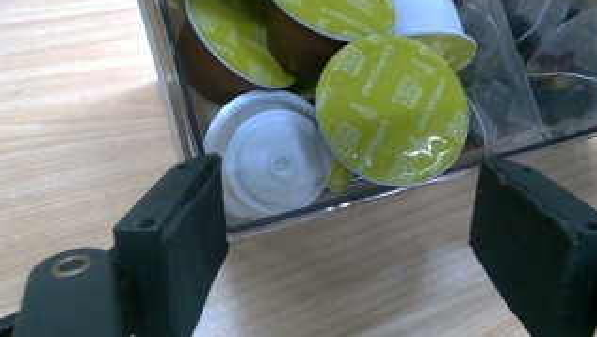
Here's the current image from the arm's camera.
Please compute the straight-line distance between the white capsule located at [272, 157] and pixel [208, 42].
[A] 8.9 centimetres
[B] 4.7 centimetres
B

The white capsule located at [272, 157] — depth?
[A] 13.8 centimetres
[B] 8.9 centimetres
A

What's the length of the vector from pixel [334, 320] to pixel [520, 96]?
[A] 12.8 centimetres
[B] 21.3 centimetres
[C] 4.6 centimetres
[D] 7.7 centimetres
A

How far is pixel [520, 96] from me, looking through this camera?
[A] 34.4 centimetres
[B] 24.2 centimetres
[C] 48.7 centimetres
[D] 17.1 centimetres
D

How far does the camera sit from pixel [466, 336]?
[A] 33.7 centimetres
[B] 17.9 centimetres
[C] 63.2 centimetres
B

What's the distance from my viewpoint to pixel [334, 320]?
[A] 5.5 centimetres
[B] 18.1 centimetres
[C] 3.0 centimetres
[D] 10.0 centimetres
B

